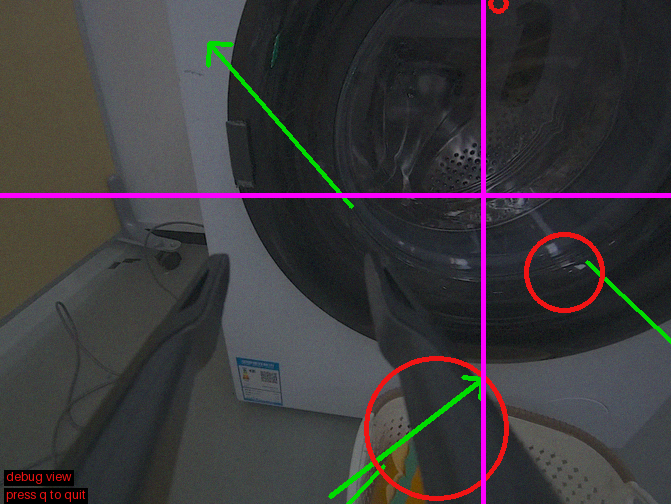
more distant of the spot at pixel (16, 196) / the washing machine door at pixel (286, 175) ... spot at pixel (16, 196)
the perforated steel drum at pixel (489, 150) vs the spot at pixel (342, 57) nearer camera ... spot at pixel (342, 57)
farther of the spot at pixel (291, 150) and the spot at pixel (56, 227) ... spot at pixel (56, 227)
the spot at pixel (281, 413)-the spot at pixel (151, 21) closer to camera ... spot at pixel (281, 413)
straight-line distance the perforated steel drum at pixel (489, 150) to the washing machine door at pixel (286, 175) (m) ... 0.22
